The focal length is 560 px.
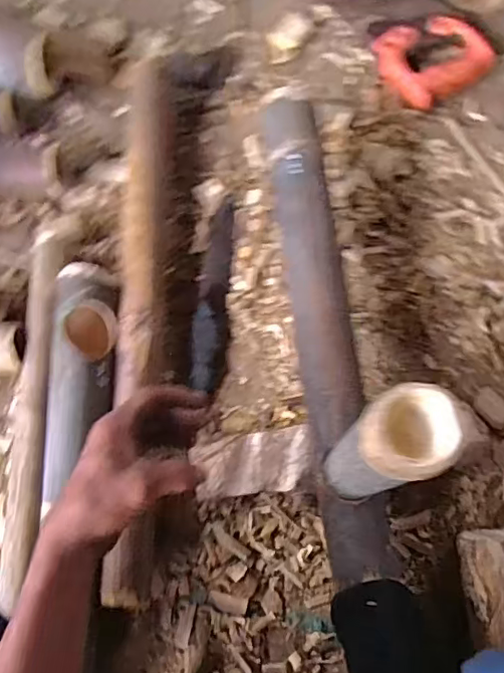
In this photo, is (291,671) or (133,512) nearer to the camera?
(133,512)

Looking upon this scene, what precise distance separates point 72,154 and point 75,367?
12.54 inches

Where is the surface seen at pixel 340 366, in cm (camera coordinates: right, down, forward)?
(9.7, 4.3, 61.0)

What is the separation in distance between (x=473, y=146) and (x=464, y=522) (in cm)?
48.0

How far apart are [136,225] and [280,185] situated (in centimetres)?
17.3

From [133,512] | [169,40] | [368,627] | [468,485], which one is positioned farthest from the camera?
[169,40]

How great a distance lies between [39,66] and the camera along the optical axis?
0.70 m

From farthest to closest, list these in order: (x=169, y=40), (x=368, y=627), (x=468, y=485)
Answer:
(x=169, y=40)
(x=468, y=485)
(x=368, y=627)

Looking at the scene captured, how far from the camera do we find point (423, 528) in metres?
0.62

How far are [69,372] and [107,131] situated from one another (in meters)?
0.36

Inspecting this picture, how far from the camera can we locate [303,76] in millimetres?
834

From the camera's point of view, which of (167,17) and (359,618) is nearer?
(359,618)

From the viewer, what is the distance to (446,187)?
0.77 metres

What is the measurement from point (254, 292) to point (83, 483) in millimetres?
382

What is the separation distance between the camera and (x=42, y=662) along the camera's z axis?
32.9 cm

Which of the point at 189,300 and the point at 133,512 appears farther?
the point at 189,300

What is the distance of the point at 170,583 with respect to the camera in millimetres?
602

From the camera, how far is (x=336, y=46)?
84.2 centimetres

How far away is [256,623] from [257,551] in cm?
8.1

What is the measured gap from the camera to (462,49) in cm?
81.0

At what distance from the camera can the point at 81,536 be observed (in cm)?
38.1

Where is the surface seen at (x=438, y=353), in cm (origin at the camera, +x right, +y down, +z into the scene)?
(22.8, 3.3, 69.1)

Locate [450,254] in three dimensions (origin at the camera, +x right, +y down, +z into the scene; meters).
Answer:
(0.247, -0.085, 0.733)
